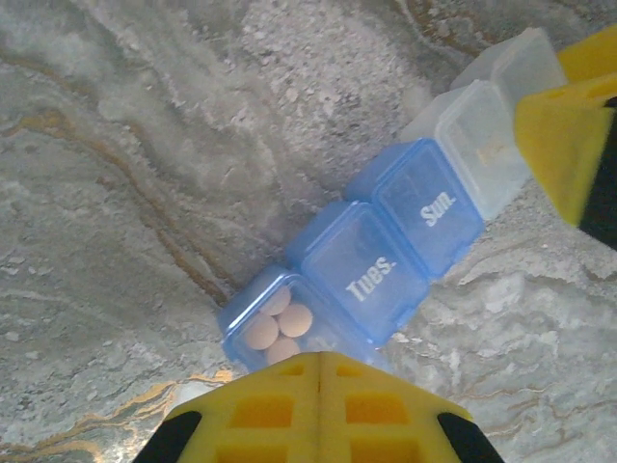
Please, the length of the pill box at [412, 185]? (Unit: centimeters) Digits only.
4.2

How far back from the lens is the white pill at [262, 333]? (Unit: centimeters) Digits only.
9.9

